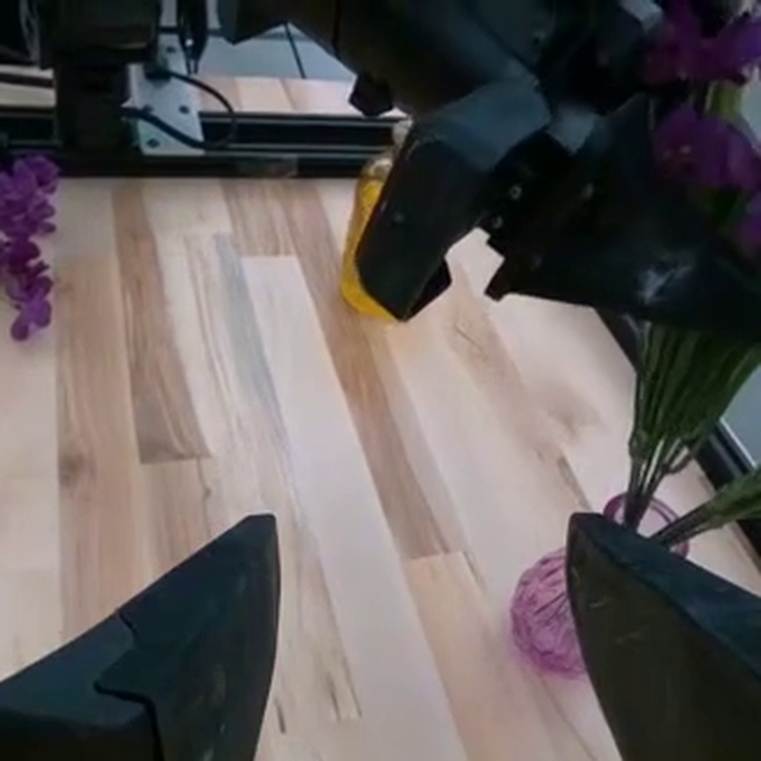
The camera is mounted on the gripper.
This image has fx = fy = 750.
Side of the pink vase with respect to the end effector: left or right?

right

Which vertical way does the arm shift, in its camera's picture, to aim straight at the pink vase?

down

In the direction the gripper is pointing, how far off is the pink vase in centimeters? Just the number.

20.6

